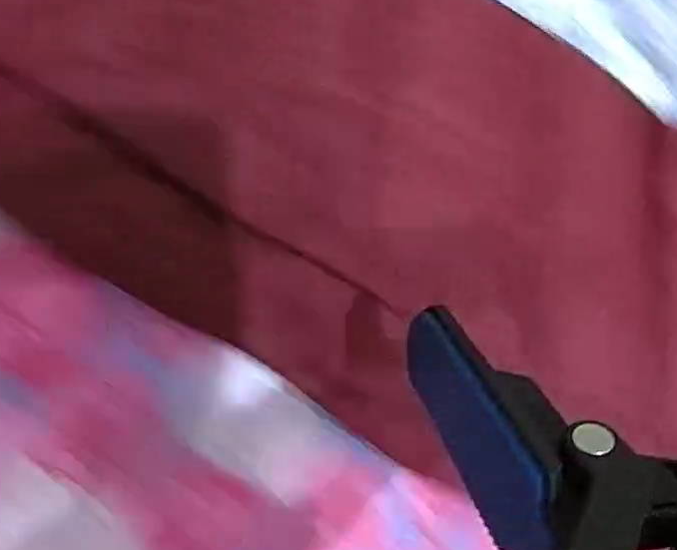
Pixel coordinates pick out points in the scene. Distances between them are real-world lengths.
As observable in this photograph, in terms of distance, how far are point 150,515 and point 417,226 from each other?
8.6 centimetres

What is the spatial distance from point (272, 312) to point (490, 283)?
0.177 feet

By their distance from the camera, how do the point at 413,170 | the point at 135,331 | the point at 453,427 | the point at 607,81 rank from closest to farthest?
the point at 453,427
the point at 135,331
the point at 413,170
the point at 607,81

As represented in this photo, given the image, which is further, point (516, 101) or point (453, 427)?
point (516, 101)

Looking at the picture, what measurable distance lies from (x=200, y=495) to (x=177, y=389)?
0.023 metres

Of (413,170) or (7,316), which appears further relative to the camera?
(413,170)

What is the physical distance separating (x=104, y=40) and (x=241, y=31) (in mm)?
35

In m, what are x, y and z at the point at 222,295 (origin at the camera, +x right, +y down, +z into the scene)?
(-0.024, 0.005, 0.129)

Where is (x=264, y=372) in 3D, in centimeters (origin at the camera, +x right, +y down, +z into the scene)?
(-1.5, 2.1, 13.3)

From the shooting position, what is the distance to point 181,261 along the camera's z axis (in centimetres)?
12.7

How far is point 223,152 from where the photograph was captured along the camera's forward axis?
0.137 meters

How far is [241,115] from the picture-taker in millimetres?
139

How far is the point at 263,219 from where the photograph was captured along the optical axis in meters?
0.133

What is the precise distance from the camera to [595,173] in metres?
0.168

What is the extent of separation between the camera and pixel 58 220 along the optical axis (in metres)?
0.120

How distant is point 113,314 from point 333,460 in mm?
58

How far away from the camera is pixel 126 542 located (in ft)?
0.361

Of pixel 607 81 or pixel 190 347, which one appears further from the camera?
pixel 607 81

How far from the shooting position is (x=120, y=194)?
0.410 ft

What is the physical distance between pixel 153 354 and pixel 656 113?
0.590ft

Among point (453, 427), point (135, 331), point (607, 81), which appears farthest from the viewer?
point (607, 81)

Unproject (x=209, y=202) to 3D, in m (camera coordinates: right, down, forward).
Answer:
(-0.028, -0.016, 0.131)

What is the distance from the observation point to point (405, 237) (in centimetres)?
14.3
